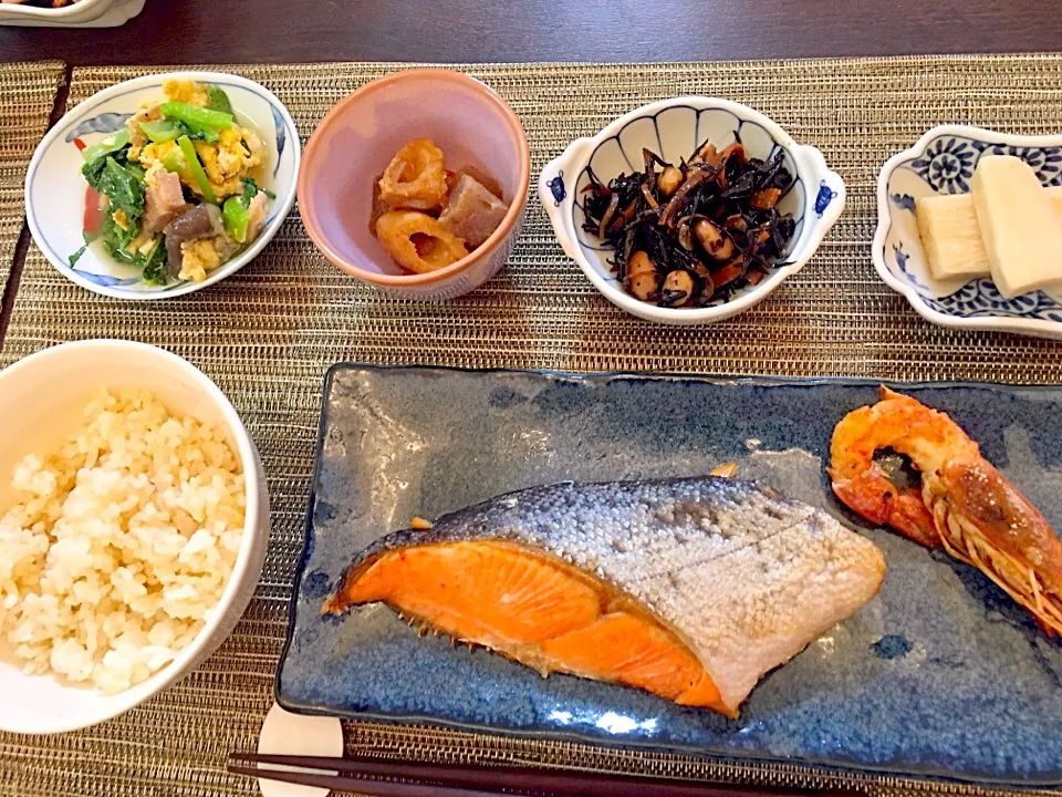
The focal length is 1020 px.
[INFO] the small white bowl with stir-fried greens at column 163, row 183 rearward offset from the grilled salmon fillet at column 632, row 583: 61 mm.
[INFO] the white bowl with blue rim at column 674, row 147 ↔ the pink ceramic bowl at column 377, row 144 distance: 103 mm.
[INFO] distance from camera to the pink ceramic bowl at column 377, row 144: 351 mm.
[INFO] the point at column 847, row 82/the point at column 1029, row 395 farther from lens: The point at column 847, row 82.
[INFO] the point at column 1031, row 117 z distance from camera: 370 mm.
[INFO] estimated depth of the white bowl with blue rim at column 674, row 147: 355 mm.
